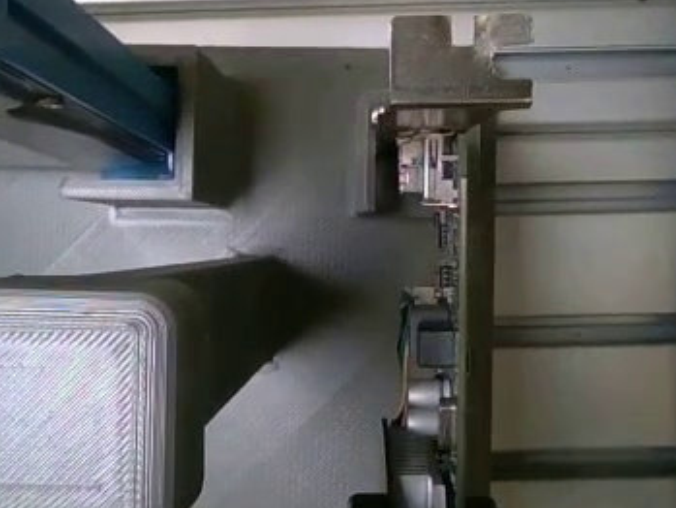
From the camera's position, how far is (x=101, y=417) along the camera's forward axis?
3.27 inches

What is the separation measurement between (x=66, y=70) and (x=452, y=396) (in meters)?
0.089

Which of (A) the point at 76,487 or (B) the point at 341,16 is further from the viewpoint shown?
(B) the point at 341,16

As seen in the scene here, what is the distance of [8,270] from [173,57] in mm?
88

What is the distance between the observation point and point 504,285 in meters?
0.227

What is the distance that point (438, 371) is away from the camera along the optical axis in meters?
0.146

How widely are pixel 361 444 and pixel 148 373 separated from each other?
0.149m

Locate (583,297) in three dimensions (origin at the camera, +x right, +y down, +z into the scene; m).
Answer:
(0.073, 0.013, 0.226)

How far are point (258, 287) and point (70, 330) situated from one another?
0.393ft

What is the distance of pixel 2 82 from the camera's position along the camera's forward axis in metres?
0.118

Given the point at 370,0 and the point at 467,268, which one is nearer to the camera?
the point at 467,268

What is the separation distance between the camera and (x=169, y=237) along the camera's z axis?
227mm

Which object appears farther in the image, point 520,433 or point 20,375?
point 520,433

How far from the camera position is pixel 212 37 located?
0.758ft

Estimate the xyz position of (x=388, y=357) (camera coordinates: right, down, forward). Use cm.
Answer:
(1.5, 3.0, 22.3)

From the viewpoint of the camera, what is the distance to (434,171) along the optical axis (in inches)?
5.66

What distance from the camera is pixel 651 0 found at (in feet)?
0.732

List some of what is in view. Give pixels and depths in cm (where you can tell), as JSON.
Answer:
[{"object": "silver bracket", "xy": [454, 84]}, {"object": "grey fixture", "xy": [316, 392], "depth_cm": 22.4}, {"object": "gpu", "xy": [465, 313]}]
